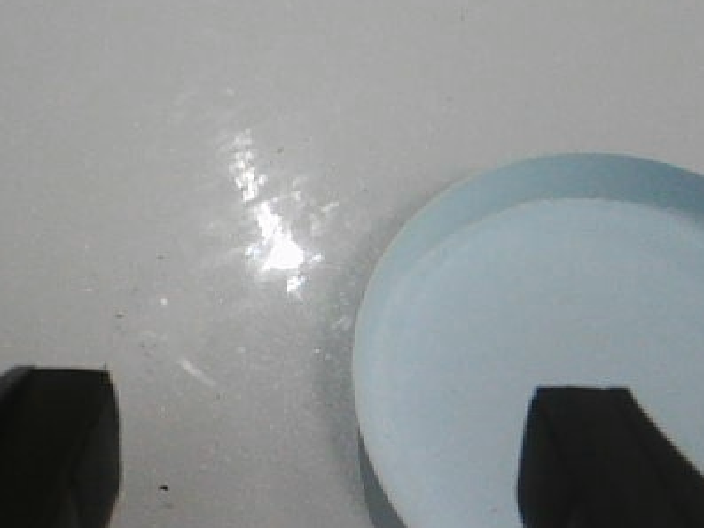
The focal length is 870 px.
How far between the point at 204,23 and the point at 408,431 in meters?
0.223

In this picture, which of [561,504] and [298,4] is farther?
[298,4]

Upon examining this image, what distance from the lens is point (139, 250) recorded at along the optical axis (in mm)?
356

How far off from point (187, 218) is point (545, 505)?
11.08 inches

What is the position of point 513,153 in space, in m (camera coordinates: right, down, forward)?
(0.070, -0.048, 0.378)

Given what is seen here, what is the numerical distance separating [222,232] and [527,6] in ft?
0.616

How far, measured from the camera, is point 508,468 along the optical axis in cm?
31.1

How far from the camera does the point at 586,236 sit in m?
0.358

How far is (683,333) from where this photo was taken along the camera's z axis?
33.6cm

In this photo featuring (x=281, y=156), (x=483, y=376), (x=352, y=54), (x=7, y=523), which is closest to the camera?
(x=7, y=523)

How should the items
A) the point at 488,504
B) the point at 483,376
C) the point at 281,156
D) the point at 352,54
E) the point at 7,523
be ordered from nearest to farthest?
1. the point at 7,523
2. the point at 488,504
3. the point at 483,376
4. the point at 281,156
5. the point at 352,54

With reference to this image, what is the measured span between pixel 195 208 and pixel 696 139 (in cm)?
21.7

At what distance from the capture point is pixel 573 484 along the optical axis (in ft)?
0.302

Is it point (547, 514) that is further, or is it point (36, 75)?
point (36, 75)

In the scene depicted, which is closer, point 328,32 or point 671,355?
point 671,355

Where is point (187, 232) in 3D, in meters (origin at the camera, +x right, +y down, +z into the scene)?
(-0.069, -0.013, 0.359)

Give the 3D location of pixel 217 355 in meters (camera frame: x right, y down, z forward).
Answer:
(-0.052, 0.035, 0.333)

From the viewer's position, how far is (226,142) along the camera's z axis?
0.382m

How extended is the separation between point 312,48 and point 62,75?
0.386 ft

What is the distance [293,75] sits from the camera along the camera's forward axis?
40.1cm

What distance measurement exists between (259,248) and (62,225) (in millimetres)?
84

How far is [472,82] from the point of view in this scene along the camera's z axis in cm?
39.7

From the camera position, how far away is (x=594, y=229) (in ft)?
1.178
